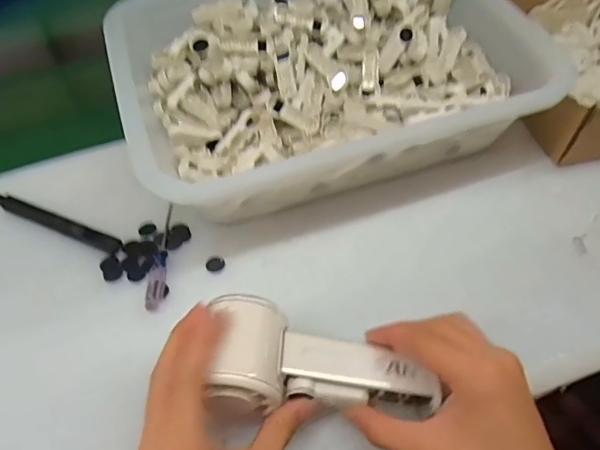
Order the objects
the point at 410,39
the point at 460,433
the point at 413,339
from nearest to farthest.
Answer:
1. the point at 460,433
2. the point at 413,339
3. the point at 410,39

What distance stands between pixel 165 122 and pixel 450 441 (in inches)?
12.63

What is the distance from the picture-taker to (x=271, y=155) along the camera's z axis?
38.8cm

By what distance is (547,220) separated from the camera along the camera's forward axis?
0.421m

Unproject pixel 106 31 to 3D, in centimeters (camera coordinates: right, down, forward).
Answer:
(-17.2, -17.1, 44.1)

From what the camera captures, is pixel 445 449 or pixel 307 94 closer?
pixel 445 449

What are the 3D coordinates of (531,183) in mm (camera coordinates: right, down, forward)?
(201, -36, 441)

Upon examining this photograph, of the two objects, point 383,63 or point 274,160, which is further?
point 383,63

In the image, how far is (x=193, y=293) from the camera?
0.384 m

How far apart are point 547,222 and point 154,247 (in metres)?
0.325

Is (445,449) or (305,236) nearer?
(445,449)

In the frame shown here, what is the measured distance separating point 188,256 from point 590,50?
1.511ft

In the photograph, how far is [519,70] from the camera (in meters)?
0.441

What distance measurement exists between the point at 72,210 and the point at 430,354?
12.35 inches

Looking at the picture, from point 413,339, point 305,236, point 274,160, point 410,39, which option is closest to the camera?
point 413,339

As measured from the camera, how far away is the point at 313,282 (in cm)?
39.2

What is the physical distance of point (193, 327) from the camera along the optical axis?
29.5 cm

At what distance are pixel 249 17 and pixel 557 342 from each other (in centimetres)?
36.9

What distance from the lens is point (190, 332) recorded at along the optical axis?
0.292 meters

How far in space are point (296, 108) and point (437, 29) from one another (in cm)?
16.9

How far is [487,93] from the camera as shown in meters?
0.427

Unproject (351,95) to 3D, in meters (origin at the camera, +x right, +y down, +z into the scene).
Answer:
(0.048, -0.121, 0.468)

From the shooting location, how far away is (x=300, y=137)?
440 millimetres
